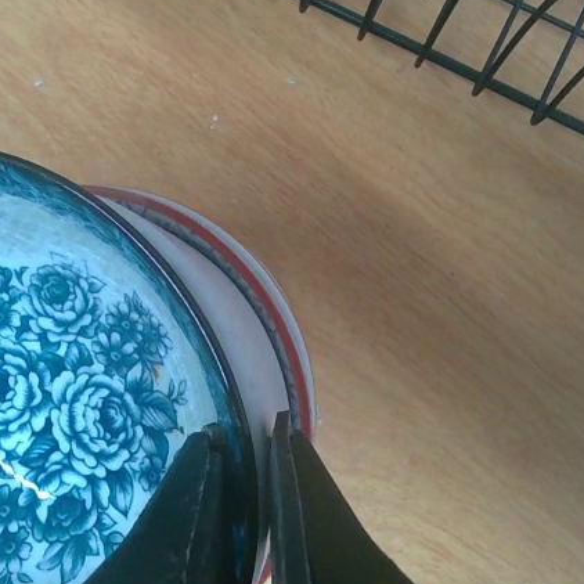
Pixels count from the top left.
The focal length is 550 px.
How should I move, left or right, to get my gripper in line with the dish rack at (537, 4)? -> right
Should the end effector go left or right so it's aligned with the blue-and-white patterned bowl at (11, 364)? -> left
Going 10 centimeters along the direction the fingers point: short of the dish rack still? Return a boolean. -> True
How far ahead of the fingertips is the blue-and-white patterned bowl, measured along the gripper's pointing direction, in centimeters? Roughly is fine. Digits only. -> 4
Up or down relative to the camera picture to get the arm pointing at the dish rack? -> up
